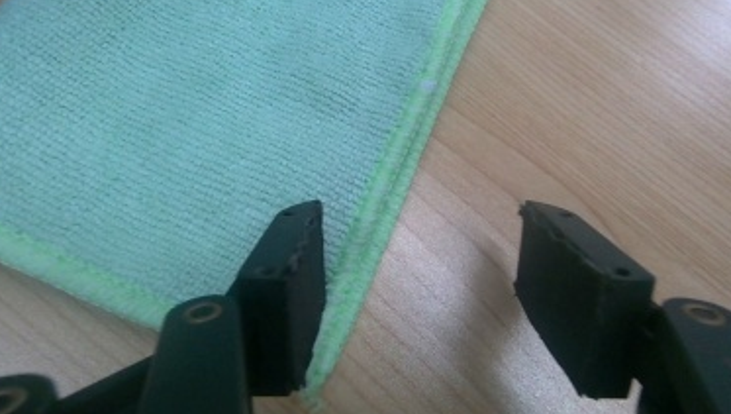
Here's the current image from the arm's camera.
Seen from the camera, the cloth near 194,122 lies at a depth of 0.108 metres.
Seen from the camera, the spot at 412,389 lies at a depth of 0.104 metres.
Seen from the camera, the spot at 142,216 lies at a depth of 0.098 metres.
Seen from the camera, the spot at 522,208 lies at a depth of 0.092 metres.
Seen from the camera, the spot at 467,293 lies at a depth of 0.113 metres.
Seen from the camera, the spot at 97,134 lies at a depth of 0.104 metres.
